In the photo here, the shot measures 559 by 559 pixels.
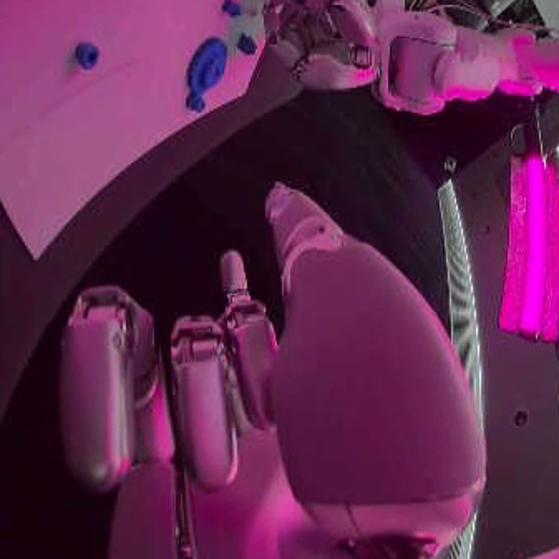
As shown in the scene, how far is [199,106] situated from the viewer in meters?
0.257

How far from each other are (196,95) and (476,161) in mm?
3123

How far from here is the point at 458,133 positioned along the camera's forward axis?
1.906m

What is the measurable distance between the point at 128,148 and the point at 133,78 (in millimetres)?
73

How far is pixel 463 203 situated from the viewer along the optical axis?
1.845 meters

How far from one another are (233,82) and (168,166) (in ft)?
0.506

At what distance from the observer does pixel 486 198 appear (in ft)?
5.220

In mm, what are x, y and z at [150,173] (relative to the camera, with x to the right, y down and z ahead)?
(-194, -128, 292)

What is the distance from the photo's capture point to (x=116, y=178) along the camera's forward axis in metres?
0.226

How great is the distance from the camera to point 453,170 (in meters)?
2.133

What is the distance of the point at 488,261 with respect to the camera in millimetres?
1336

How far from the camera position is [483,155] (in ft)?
6.052

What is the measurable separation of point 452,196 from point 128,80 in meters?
2.895

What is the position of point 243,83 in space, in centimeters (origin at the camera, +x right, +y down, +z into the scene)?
(-7.0, -28.4, 34.8)

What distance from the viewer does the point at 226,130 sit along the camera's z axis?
44.7cm

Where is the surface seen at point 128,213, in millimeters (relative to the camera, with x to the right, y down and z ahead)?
(-232, -83, 296)
